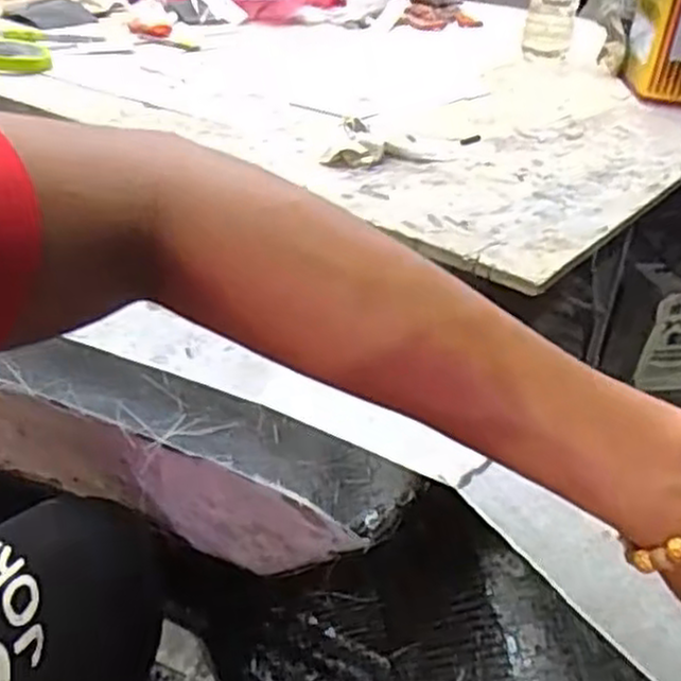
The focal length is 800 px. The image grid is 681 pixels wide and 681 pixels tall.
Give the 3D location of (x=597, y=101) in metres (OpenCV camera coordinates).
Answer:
(0.354, -0.330, 1.082)

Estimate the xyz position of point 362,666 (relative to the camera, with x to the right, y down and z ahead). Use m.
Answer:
(0.018, 0.264, 0.659)

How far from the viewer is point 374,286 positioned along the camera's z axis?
31.9 centimetres

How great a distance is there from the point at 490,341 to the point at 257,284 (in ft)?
0.320

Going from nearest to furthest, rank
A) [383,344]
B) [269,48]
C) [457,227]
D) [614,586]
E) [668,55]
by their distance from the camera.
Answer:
1. [383,344]
2. [614,586]
3. [457,227]
4. [668,55]
5. [269,48]

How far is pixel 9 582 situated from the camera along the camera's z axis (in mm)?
487

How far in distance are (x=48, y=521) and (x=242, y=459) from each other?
13.3 centimetres

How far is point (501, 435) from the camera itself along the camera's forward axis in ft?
1.072

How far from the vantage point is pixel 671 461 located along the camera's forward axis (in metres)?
0.317

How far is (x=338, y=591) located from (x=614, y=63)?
898mm

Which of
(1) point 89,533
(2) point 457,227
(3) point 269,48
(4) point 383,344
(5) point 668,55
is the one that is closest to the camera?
(4) point 383,344

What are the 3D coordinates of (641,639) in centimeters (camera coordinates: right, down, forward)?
(14.5, 14.4, 39.0)

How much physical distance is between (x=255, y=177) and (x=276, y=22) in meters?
1.218

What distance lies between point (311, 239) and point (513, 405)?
0.104m

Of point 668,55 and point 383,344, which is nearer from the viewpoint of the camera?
point 383,344

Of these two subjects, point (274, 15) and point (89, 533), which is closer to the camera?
point (89, 533)

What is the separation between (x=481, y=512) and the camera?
44.3cm

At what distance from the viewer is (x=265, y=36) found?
1.397 metres

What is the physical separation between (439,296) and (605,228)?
39.8cm

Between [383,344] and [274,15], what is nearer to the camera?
[383,344]

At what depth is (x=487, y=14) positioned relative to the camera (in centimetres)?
156.2

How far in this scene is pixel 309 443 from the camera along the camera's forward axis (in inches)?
20.19

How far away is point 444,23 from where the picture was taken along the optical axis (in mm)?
1469
